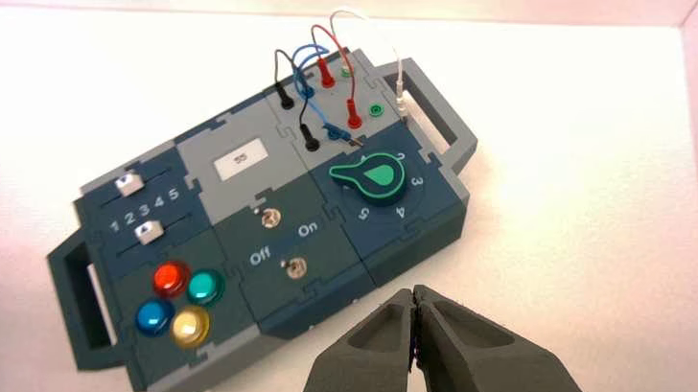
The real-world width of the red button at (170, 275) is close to 2.7 cm.
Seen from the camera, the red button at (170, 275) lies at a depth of 34.1 cm.
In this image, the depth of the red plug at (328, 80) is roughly 40.0 cm.
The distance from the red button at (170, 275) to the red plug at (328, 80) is 23.0 cm.
